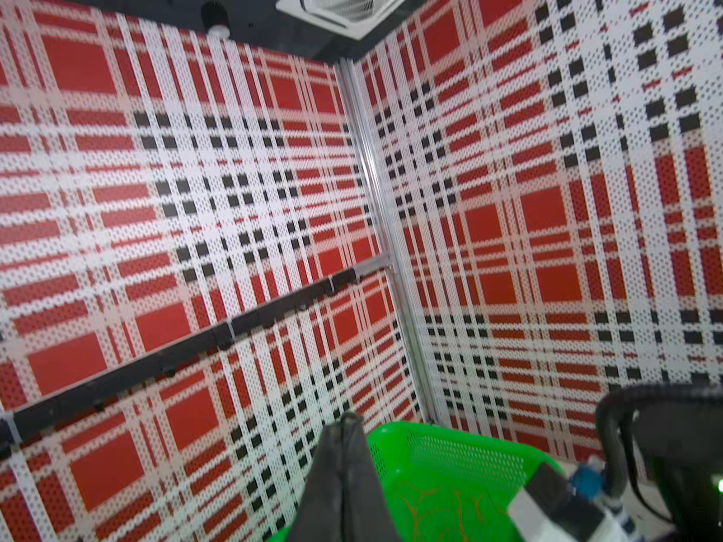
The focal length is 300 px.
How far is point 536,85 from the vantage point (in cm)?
56.9

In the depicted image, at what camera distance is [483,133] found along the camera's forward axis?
64.3cm

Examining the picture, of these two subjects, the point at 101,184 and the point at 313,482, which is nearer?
the point at 313,482

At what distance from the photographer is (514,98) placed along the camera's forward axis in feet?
1.948

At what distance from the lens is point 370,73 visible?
0.763m

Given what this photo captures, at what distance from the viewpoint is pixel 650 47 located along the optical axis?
0.475 metres

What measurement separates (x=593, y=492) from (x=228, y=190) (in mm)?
585

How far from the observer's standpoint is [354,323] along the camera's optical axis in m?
0.758

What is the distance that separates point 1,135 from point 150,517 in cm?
51.7

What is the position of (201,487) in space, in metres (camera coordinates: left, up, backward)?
(0.264, -0.332, -0.486)

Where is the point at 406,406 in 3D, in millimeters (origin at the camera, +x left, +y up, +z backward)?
(-122, -356, -871)

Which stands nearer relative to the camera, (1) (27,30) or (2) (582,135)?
(1) (27,30)

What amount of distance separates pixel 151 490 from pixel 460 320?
0.688 m

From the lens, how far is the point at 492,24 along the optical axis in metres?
0.584

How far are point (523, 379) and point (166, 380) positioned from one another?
72.8 centimetres

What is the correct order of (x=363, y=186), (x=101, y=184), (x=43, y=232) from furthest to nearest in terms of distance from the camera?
1. (x=363, y=186)
2. (x=101, y=184)
3. (x=43, y=232)

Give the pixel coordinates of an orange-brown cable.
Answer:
(461,518)

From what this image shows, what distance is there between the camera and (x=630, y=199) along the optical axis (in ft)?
1.751
